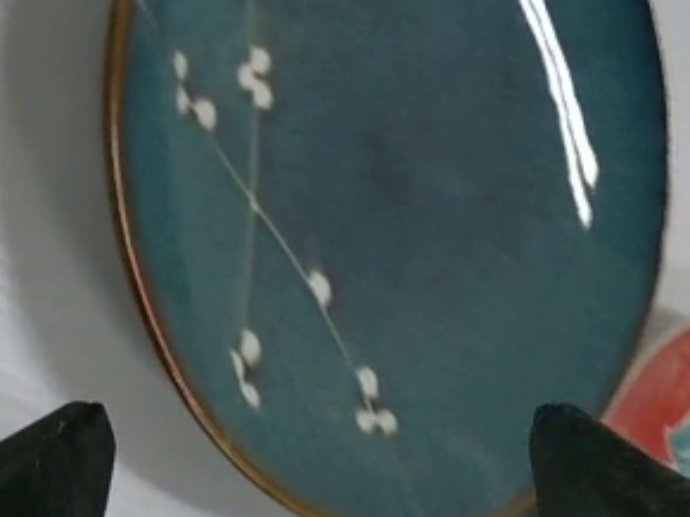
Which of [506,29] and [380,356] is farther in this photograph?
[506,29]

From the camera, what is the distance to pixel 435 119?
27.5 centimetres

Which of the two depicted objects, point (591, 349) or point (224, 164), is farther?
point (591, 349)

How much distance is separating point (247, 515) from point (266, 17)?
0.422ft

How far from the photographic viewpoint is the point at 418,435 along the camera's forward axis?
26.8 centimetres

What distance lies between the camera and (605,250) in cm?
31.1

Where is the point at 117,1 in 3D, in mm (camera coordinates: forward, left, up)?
(184, 44, 50)

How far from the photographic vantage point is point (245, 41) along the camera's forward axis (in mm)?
228

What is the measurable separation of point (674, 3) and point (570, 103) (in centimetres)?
10.6

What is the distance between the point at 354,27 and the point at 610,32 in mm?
101

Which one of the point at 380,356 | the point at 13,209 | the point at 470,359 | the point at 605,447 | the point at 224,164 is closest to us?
the point at 605,447

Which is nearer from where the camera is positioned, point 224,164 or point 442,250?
point 224,164

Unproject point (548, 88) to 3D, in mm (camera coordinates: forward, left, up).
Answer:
(304, -66, 54)

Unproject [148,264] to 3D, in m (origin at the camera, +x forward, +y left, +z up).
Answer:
(0.194, 0.041, -0.001)

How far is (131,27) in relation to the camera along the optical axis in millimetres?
189

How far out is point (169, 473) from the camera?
229 mm

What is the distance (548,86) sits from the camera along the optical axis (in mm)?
303

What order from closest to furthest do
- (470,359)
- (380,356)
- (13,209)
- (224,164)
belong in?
(13,209), (224,164), (380,356), (470,359)

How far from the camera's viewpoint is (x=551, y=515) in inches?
5.53

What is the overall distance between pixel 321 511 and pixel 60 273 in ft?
0.274

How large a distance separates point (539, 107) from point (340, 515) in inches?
5.84

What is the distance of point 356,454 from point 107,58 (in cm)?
12.4

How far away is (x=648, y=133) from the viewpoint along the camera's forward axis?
0.317 m
